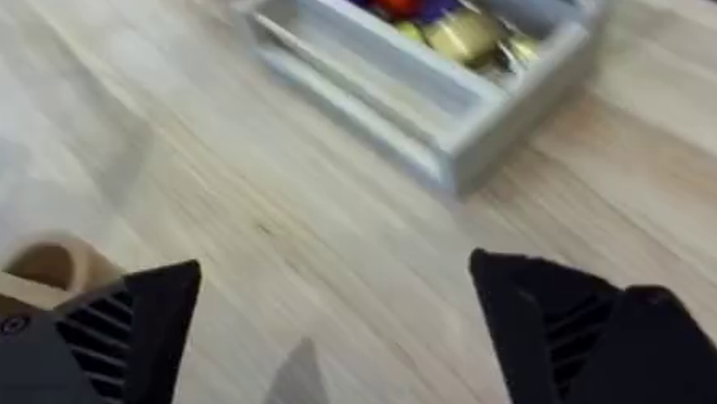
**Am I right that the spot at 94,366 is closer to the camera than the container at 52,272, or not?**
Yep

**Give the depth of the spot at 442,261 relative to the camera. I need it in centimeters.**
Around 28.7 centimeters

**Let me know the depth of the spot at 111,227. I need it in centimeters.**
Around 34.6 centimeters

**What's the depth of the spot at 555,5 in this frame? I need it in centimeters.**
Around 30.3 centimeters

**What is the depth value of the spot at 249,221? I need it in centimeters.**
Around 32.5 centimeters

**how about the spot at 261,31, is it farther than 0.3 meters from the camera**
Yep

